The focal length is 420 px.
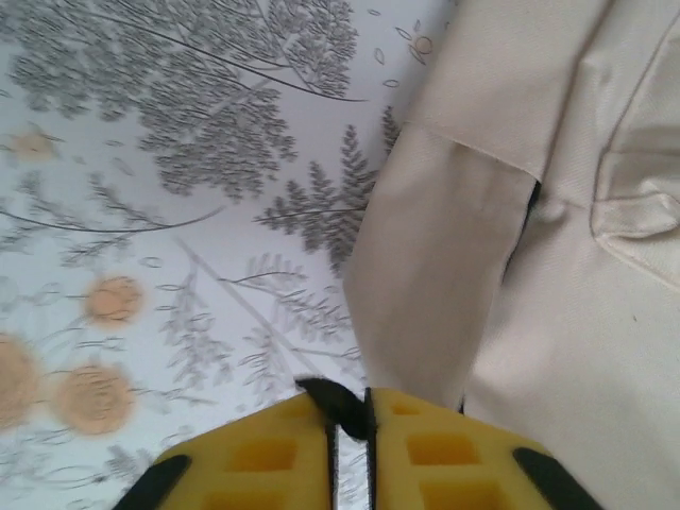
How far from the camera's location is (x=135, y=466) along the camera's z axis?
160mm

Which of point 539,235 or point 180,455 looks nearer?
point 180,455

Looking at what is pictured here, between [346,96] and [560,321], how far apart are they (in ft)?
0.40

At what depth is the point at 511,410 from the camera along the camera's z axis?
0.500 ft

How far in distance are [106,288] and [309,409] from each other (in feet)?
0.39

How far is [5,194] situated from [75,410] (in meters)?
0.09

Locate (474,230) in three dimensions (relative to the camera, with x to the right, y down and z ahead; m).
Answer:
(0.045, -0.009, 0.143)

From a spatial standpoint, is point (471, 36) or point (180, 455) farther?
point (471, 36)

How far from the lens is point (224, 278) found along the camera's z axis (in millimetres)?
164

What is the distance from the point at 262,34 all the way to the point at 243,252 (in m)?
0.09

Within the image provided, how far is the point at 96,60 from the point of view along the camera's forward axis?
16.1 centimetres

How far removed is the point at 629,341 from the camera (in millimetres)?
155

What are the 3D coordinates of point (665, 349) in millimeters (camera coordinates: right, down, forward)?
(123, 36, 156)

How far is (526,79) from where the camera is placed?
0.509 feet

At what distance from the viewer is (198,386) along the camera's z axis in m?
0.16

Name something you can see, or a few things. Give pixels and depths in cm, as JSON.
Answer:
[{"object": "small black scrap", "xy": [338, 402], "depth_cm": 7.8}]

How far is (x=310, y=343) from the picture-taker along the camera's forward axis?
16.7cm
